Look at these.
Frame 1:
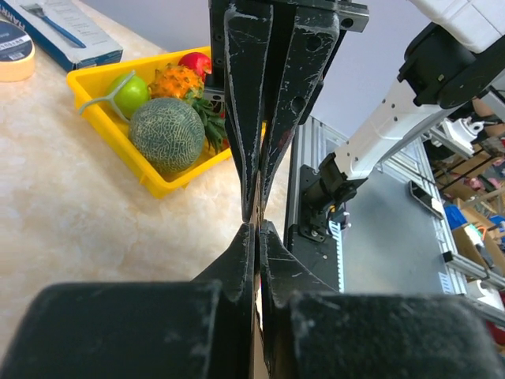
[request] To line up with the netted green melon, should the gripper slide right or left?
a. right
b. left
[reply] b.
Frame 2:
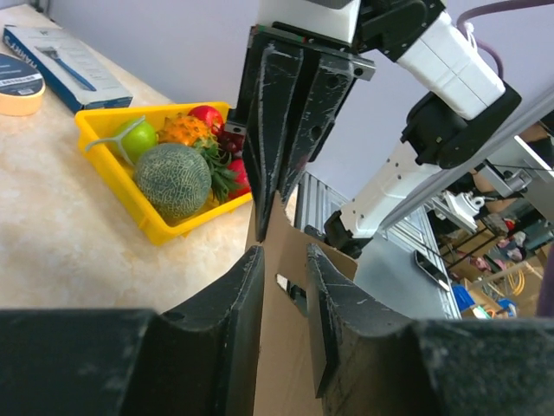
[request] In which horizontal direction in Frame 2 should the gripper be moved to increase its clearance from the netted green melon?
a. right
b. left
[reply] a.
